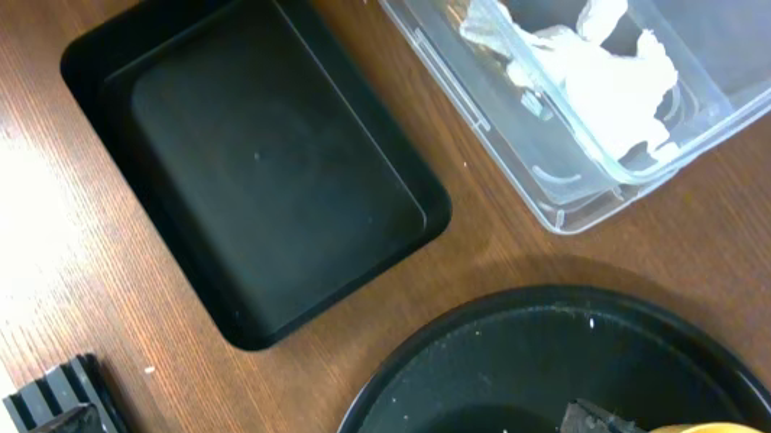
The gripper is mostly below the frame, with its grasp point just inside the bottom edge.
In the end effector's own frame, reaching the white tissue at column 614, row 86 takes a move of 21.2 centimetres to the right, 3.6 centimetres up and 30.9 centimetres forward.
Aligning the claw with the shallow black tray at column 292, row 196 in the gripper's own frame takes 3.5 centimetres to the left and 4.6 centimetres down.
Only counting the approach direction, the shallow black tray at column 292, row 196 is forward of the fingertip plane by 28.9 centimetres.
